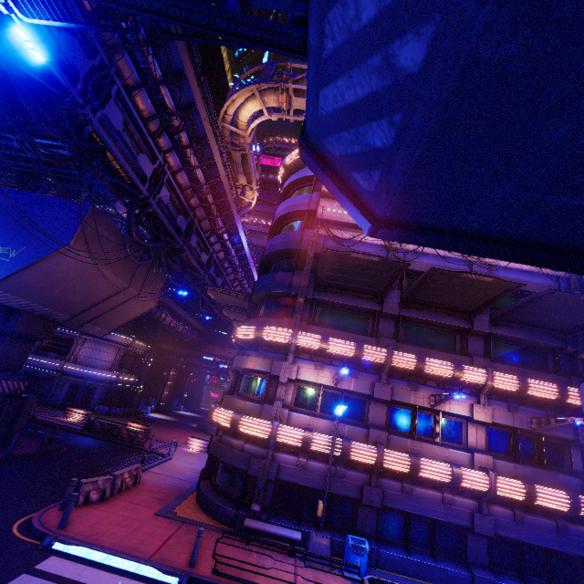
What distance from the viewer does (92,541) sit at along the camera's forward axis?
32.9ft

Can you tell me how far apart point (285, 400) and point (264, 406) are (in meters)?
1.26

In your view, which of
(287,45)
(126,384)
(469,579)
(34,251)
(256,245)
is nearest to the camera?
(287,45)

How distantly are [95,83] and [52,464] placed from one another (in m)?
19.4

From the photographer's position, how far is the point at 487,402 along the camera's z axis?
49.2 feet

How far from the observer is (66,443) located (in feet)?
68.3

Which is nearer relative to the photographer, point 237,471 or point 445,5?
point 445,5

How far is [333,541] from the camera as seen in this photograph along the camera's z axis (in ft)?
42.8

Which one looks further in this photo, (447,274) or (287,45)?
(447,274)

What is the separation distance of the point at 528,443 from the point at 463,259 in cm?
1034

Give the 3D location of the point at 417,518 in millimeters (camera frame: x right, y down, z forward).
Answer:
(5962, 10775, 13875)

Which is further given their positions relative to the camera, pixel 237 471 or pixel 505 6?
pixel 237 471

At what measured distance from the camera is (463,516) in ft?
43.6

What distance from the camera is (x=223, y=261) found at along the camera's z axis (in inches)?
1149

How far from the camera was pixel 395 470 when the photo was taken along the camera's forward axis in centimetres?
1368

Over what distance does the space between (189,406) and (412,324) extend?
59397 millimetres

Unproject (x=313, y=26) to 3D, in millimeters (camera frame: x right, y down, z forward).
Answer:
(132, -1629, 1794)

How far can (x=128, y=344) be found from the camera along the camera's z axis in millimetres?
37312

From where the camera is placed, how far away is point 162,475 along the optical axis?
1806 cm

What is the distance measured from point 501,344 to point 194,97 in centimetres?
2113

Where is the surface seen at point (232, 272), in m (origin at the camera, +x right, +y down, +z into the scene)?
(-6.50, -2.13, 31.75)

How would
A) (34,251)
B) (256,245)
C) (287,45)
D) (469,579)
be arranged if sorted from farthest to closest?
(256,245) → (34,251) → (469,579) → (287,45)

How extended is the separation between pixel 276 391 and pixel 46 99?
1532cm
